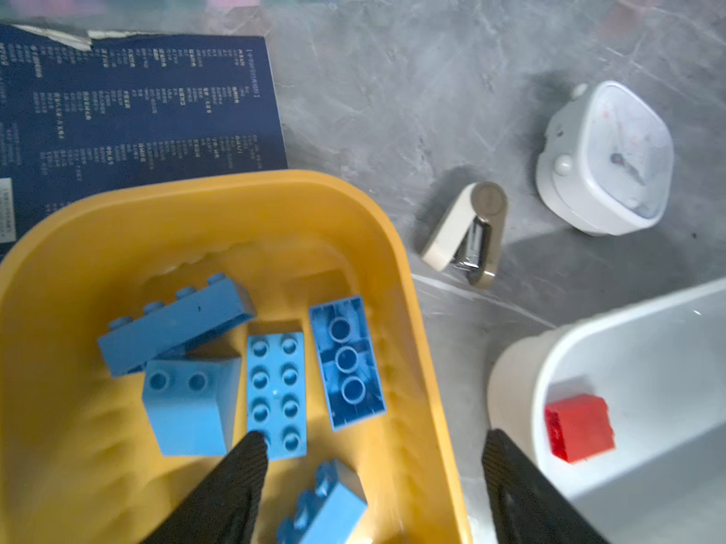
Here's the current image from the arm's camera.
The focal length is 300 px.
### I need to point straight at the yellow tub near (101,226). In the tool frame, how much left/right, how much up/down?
Left 12.1 centimeters, up 4.6 centimeters

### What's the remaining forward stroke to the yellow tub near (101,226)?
6.2 centimeters

